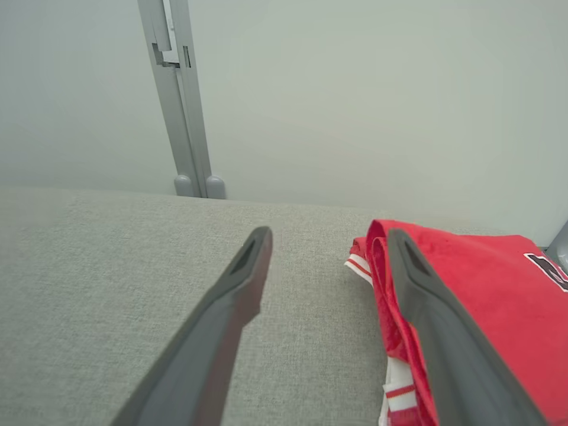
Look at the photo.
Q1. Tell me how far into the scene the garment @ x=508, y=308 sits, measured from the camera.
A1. approx. 18.0 cm

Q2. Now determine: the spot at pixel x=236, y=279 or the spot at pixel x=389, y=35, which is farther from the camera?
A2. the spot at pixel x=389, y=35

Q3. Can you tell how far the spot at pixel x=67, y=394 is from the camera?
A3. approx. 19.3 cm

